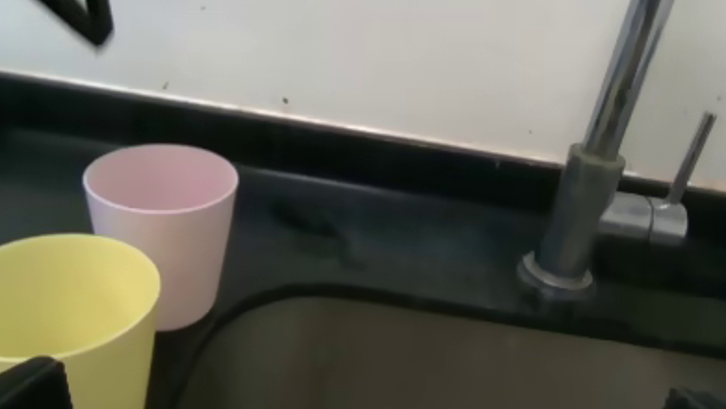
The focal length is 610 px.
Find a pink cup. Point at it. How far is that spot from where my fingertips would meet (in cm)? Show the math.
Where the fingertips would meet: pixel (365, 408), depth ~ 9.7 cm
Pink cup: pixel (162, 186), depth ~ 34.4 cm
Forward = object depth - fingertip depth = 34.4 - 9.7 = 24.7 cm
Right of the fingertips ~ -11.4 cm
Down from the fingertips ~ -3.8 cm
Straight-line distance = sqrt(forward**2 + right**2 + down**2) = sqrt(24.7**2 + (-11.4)**2 + (-3.8)**2) = 27.5 cm
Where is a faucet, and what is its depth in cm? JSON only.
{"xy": [595, 211], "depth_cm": 39.4}
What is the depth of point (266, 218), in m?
0.45
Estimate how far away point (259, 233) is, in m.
0.43
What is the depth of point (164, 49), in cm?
48.5
